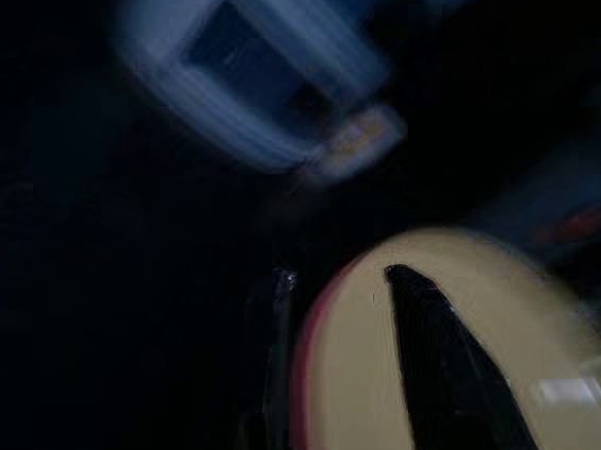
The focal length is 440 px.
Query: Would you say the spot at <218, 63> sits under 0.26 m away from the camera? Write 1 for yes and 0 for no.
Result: 0
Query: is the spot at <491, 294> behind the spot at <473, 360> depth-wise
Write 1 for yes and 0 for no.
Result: 1
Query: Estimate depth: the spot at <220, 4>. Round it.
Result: 0.30 m.
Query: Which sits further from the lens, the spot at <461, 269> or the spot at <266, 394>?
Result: The spot at <461, 269>.
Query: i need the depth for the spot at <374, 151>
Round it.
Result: 0.48 m.
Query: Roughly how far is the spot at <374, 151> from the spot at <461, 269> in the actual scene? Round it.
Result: 0.27 m.
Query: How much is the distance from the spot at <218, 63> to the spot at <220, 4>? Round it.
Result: 0.05 m.
